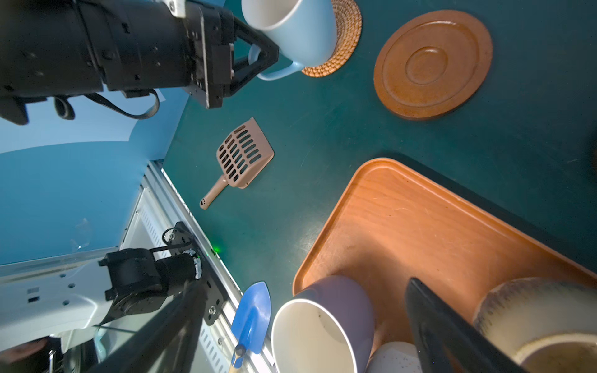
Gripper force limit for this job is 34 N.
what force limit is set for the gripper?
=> The gripper force limit is 34 N.
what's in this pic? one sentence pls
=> A wrist camera view of a dark green table with an orange-brown tray, cups, a brown plate, a slotted scoop and a blue shovel, with robot arms reaching in.
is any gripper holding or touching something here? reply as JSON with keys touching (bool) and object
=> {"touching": true, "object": "light blue mug"}
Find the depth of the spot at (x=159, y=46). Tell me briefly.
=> It's roughly 5.5 inches from the lens.
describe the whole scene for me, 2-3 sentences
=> A dark green tabletop holds an orange-brown tray with cups and a bowl-like item in or over it, plus a round brown plate, a woven coaster, a tan slotted scoop and a small blue shovel. A black gripper at the top has a light blue mug by its handle, and another robot arm part in white and black is at the left. Blurry dark fingers of the camera's own gripper show at the bottom edge.
